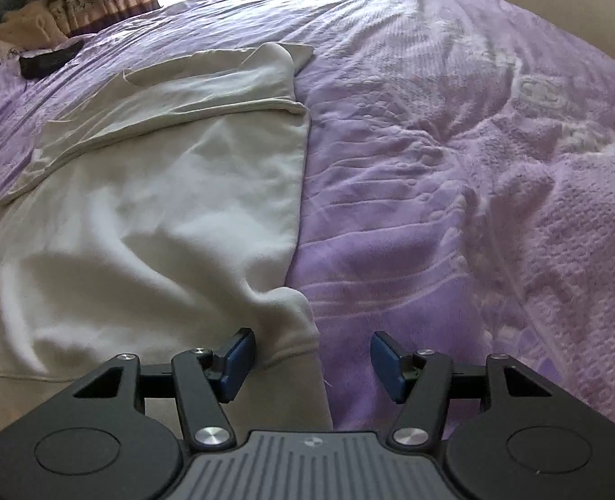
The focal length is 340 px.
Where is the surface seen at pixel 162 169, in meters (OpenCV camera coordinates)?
(-0.134, -0.075, 0.285)

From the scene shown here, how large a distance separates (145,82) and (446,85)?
45.0cm

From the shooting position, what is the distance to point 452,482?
0.138 ft

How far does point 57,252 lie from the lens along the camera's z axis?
225 mm

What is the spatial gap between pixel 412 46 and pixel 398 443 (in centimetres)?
48.3

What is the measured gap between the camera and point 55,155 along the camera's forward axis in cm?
40.0

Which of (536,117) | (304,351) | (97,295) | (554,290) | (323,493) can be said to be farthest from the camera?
(536,117)

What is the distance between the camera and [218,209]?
22.9 cm

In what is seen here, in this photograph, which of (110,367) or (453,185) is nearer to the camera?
(110,367)

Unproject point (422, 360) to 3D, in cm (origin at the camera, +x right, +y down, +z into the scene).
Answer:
(3.4, 3.2, 9.1)

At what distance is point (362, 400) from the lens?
0.437ft

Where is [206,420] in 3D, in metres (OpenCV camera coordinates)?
(-0.021, 0.035, 0.061)

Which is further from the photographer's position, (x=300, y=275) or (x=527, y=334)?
(x=300, y=275)

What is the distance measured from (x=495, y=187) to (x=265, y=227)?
0.156 m

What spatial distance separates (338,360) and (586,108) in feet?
1.290

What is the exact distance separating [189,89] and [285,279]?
34.6 cm

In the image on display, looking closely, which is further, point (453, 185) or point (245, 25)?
point (245, 25)

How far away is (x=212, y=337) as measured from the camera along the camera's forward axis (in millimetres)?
151

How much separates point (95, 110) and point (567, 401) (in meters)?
0.659

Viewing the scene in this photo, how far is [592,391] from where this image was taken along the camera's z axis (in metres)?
0.109

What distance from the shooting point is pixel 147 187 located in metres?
0.271

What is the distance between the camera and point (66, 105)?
21.69 inches

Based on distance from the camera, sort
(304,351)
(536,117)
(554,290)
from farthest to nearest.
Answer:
1. (536,117)
2. (554,290)
3. (304,351)
